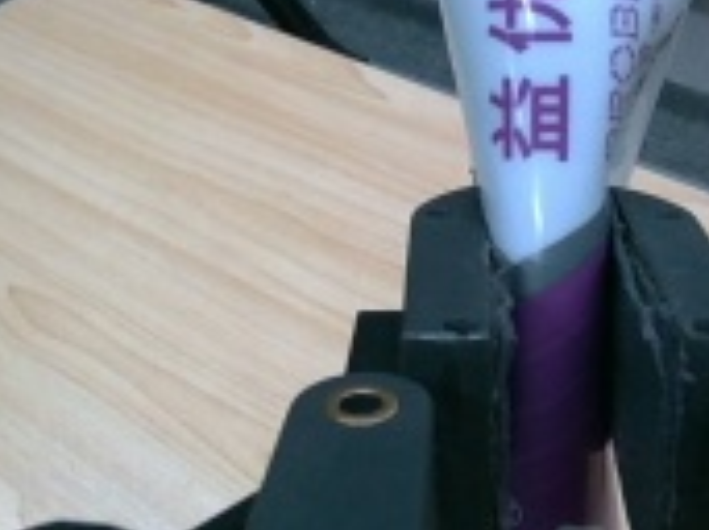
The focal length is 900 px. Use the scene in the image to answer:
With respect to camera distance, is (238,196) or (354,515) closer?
(354,515)

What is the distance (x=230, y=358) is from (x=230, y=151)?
4.38 inches

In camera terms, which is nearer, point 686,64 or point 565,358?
point 565,358

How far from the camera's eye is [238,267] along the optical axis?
35.2 cm

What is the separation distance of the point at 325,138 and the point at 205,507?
0.573 ft

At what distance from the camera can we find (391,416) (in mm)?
71

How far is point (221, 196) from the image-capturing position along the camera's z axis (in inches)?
14.94

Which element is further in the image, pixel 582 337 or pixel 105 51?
pixel 105 51

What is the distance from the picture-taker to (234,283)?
34.6cm

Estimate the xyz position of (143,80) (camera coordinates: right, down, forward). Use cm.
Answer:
(-9.8, -8.8, 43.6)

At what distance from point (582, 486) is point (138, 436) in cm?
23.3

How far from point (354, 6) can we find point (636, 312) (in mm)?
1562

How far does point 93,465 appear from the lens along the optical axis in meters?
0.300

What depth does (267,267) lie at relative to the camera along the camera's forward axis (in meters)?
0.350

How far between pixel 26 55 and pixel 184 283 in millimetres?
180

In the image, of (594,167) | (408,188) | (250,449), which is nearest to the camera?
(594,167)

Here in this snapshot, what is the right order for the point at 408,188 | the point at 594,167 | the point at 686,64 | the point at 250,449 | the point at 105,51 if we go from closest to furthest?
the point at 594,167 < the point at 250,449 < the point at 408,188 < the point at 105,51 < the point at 686,64

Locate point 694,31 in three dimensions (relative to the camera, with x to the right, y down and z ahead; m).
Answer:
(0.575, -0.396, 1.444)

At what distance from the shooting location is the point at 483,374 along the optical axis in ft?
0.250

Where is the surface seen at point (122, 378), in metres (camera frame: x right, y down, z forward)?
(-0.077, 0.038, 0.322)

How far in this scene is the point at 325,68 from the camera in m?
0.433

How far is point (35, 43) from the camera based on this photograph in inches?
18.20
